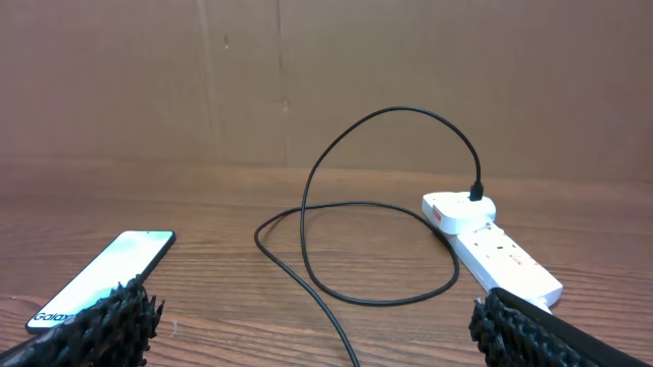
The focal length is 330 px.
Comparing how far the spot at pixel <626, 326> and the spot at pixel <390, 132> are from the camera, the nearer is the spot at pixel <626, 326>.
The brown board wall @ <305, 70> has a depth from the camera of 57.7 centimeters.
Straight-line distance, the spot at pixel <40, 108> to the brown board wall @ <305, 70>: 57.6 centimeters.
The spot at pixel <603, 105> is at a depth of 52.5 centimeters.
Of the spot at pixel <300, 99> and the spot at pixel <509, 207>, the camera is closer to the spot at pixel <509, 207>.
